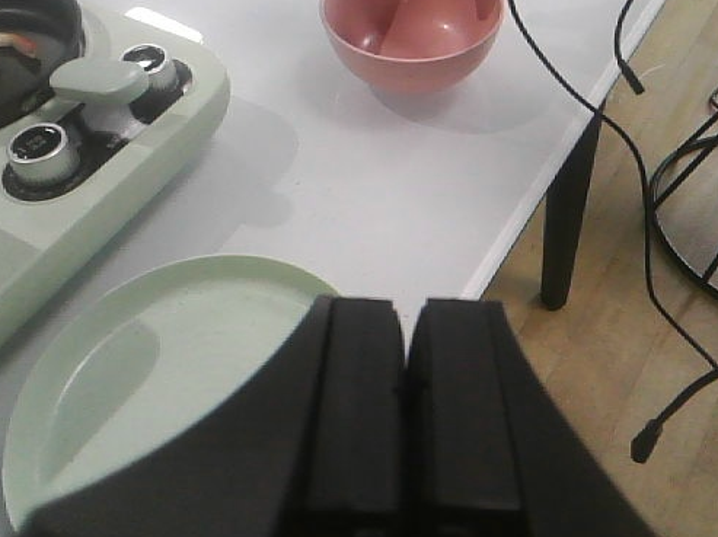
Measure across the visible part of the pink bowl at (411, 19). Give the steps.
True size ~ 13.0 cm
Opposite edges: (324, 23), (500, 23)
Apparent size = 500 - 324 = 176 px
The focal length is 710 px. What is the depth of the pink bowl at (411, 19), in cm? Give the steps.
Depth = focal length * true size / apparent size = 710 * 13.0 / 176 = 52.4 cm
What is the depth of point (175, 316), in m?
0.408
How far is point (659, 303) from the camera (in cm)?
137.5
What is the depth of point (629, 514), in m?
0.069
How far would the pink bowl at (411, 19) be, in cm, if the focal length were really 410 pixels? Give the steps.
Depth = focal length * true size / apparent size = 410 * 13.0 / 176 = 30.3 cm
